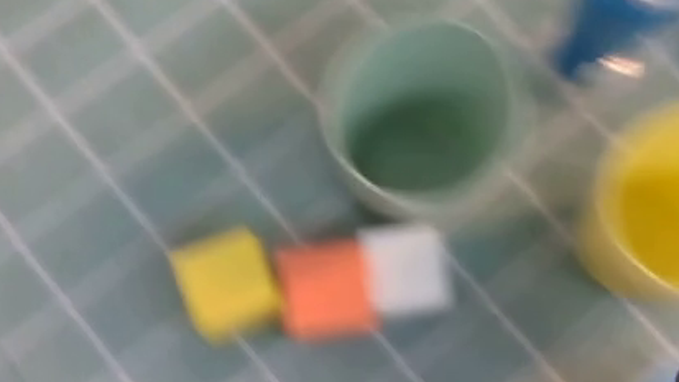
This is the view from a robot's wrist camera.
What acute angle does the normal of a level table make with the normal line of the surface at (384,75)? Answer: 87 degrees
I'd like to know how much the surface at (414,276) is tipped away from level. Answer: 4 degrees
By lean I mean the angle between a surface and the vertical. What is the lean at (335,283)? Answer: 85 degrees
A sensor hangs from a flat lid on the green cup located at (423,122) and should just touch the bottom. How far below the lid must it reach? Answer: 0.085 m
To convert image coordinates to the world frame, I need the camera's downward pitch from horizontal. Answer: 72 degrees
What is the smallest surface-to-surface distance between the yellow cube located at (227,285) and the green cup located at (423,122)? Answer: 0.044 m
